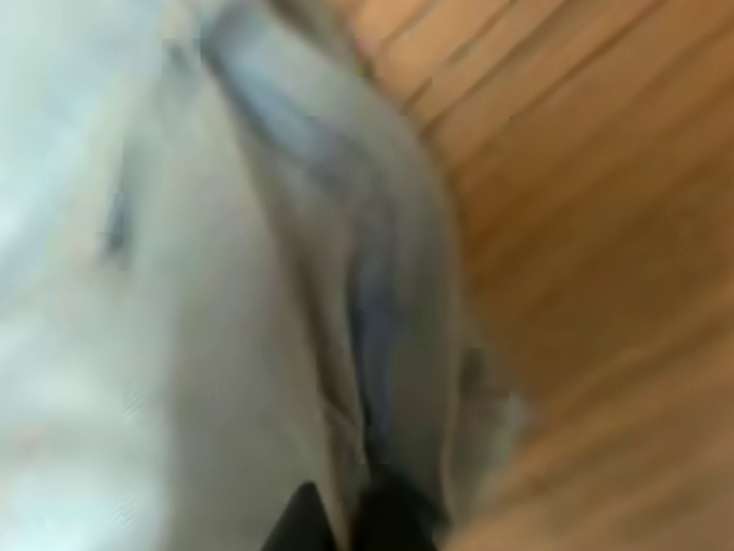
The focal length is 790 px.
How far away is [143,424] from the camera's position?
7.07 inches

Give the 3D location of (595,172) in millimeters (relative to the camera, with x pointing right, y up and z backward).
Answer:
(45, 21, -157)

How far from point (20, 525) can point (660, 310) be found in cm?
15.5

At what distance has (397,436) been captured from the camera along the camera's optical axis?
0.17 meters

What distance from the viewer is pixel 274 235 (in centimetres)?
16.4

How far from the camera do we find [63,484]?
18.5cm

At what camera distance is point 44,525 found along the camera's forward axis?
0.19 m

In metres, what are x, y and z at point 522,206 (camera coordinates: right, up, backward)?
(0.032, 0.014, -0.160)

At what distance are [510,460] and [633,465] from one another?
0.083ft

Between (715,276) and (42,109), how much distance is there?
0.15 m

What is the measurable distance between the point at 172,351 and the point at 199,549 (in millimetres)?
48

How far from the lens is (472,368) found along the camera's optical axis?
0.17 meters

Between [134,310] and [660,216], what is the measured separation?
113 millimetres

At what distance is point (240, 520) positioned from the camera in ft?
0.59

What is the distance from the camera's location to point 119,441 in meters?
0.18

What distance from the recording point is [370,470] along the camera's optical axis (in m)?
0.17

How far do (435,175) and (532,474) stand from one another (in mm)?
67

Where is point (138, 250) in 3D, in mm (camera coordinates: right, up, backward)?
(-50, 6, -171)
